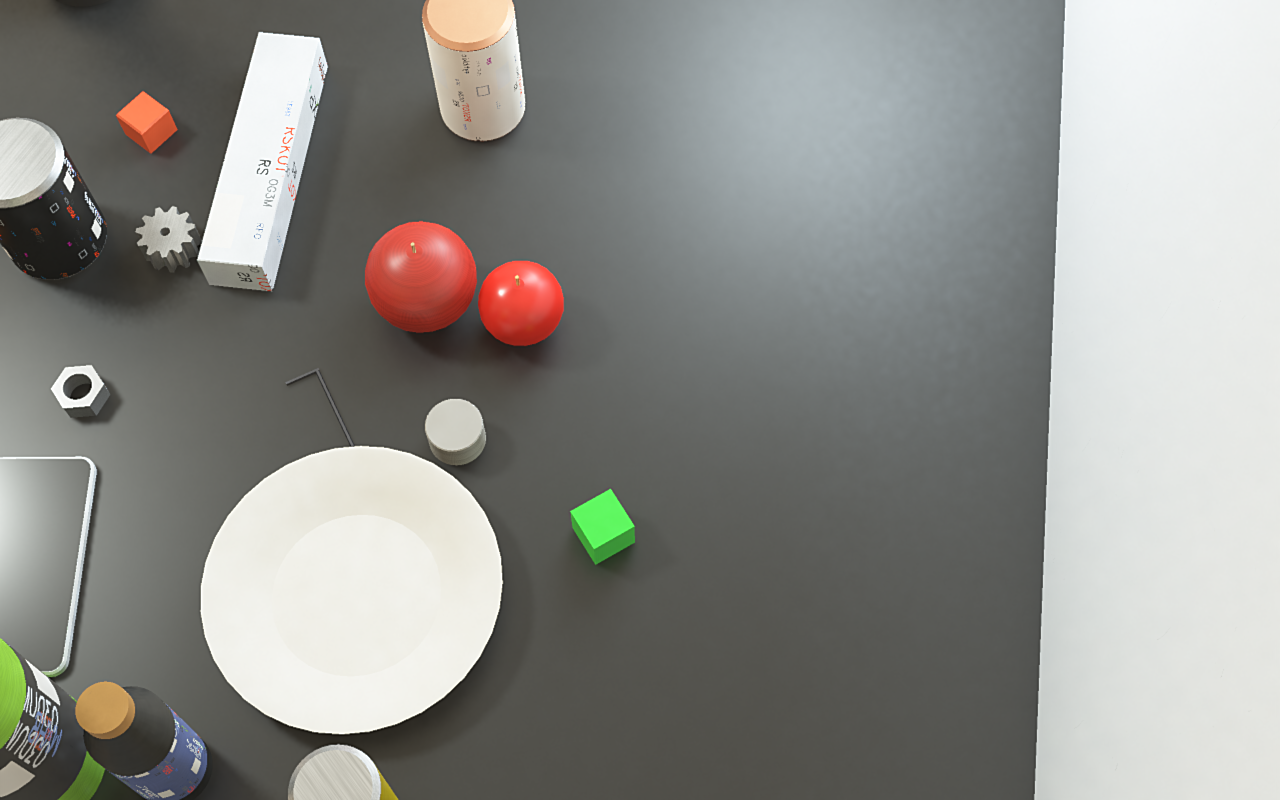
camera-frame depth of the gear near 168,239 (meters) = 1.23
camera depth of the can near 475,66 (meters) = 1.20
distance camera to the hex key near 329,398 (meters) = 1.20
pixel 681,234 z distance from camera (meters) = 1.26
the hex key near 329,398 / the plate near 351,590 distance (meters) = 0.15
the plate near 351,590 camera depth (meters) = 1.13
